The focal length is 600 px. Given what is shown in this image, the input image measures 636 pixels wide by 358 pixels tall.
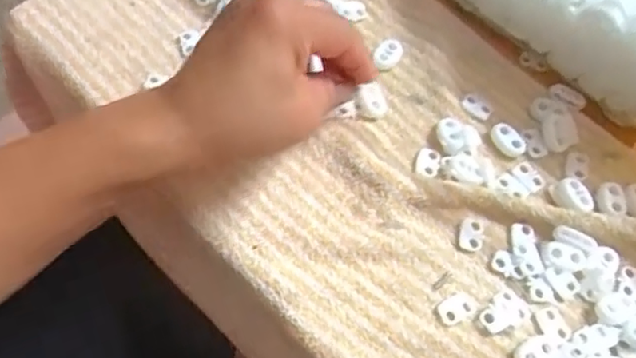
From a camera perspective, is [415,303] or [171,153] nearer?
[171,153]

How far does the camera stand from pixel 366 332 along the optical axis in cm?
29.7

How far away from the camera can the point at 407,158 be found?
342 mm

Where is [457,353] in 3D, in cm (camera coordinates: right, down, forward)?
(6.9, 8.6, 29.5)

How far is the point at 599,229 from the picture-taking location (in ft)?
1.048

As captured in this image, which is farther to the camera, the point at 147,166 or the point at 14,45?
the point at 14,45

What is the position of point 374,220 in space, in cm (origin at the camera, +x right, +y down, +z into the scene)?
(3.0, 2.2, 32.4)

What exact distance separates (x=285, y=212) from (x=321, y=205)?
21 mm

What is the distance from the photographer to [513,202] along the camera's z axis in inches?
12.82

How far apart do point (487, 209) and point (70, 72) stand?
9.94 inches

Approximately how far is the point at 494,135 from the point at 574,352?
126 millimetres

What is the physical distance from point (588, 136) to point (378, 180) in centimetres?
13.5

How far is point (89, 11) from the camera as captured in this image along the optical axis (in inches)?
14.59

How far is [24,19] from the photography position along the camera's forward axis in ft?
1.204

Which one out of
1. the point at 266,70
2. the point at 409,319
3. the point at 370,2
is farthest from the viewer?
the point at 370,2

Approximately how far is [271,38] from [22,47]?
0.636 ft

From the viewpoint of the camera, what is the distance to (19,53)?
1.210 feet

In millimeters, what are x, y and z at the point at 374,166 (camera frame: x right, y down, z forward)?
(31, -7, 331)

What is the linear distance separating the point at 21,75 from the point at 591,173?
1.155ft

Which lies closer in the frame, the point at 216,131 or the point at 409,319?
the point at 216,131

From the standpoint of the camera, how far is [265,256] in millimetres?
309

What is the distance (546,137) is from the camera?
0.350 m

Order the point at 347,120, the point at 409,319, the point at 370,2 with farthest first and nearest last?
the point at 370,2 > the point at 347,120 > the point at 409,319
